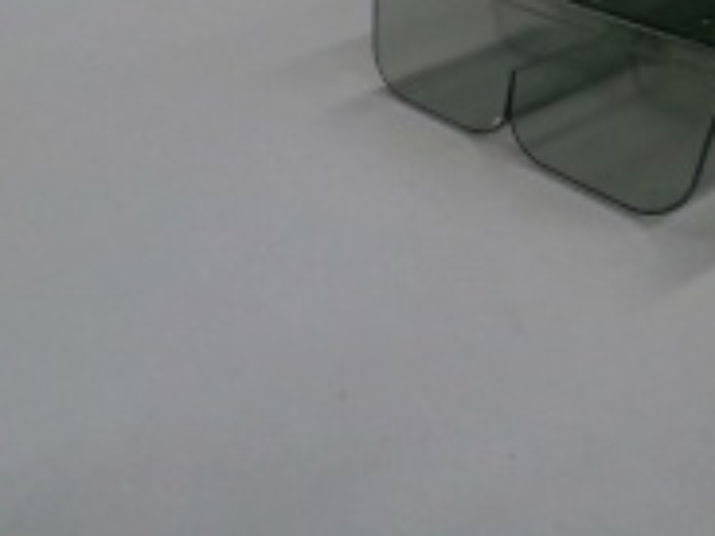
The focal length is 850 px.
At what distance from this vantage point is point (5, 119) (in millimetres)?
283

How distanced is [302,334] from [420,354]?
27 mm

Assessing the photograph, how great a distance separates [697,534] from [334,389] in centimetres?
7.5

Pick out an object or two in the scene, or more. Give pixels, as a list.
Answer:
- box [705,29]

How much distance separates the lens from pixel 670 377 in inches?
7.46

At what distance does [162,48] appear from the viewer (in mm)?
330

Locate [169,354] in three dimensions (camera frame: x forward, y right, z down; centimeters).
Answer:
(19.1, -4.3, 2.0)

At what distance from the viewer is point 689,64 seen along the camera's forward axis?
210 millimetres

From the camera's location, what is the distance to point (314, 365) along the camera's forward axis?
189 mm

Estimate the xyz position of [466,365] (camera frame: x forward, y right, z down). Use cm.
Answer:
(19.1, 2.4, 2.2)

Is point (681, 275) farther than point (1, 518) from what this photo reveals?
Yes

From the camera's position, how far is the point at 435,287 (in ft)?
0.699

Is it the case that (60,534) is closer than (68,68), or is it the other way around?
(60,534)

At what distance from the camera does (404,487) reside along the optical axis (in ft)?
0.532

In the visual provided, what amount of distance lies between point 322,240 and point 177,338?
0.052m

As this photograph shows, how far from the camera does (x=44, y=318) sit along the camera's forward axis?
7.82 inches

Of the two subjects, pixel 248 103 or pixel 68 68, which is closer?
pixel 248 103

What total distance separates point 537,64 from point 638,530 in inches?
5.33
